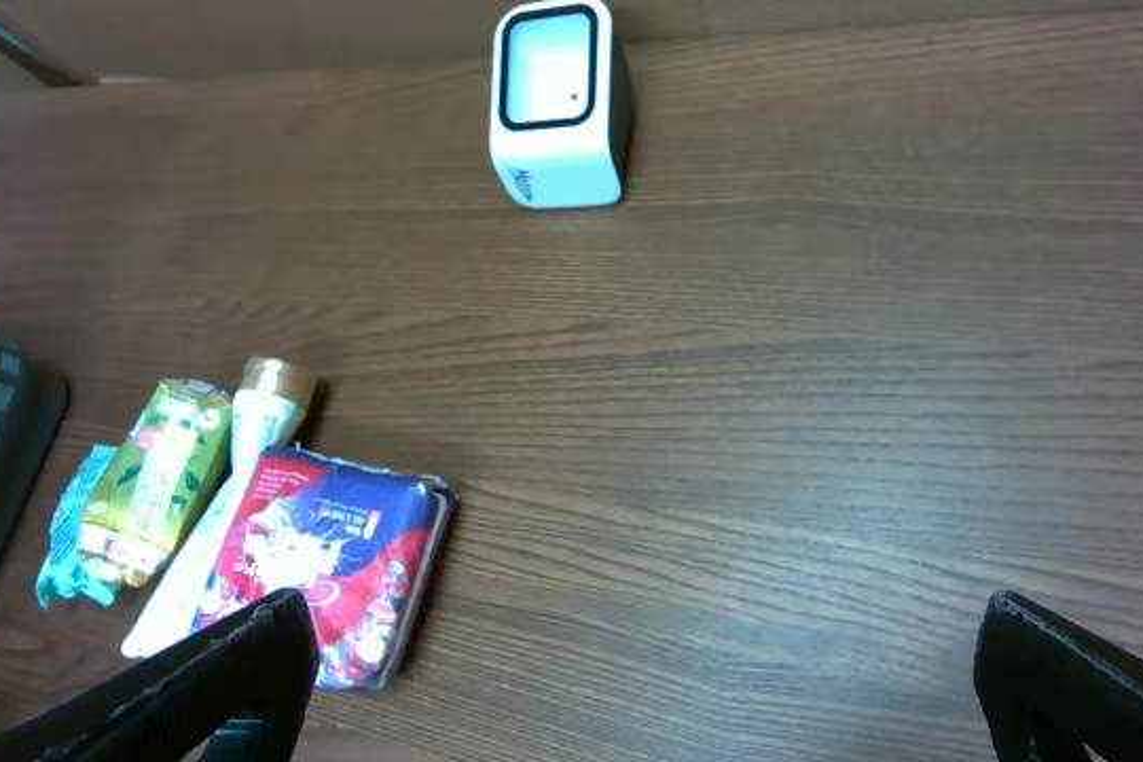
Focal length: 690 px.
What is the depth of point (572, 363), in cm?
46.8
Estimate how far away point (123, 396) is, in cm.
57.4
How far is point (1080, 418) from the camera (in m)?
0.37
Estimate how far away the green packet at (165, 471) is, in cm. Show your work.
Real size ≈ 14.4 cm
Edge pixels: (99, 576), (217, 390)
Size in the image = √((217 - 99)² + (576 - 390)²) = 220 px
Depth = focal length · real size / size in the image = 690 · 14.4 / 220 = 45.2 cm
